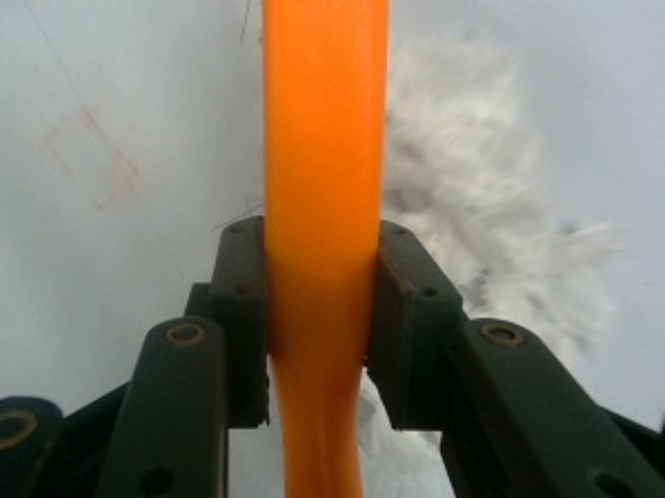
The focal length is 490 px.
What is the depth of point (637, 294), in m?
0.17
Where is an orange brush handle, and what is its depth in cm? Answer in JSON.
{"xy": [325, 1], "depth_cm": 7.9}
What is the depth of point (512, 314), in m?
0.18
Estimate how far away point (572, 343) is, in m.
0.17
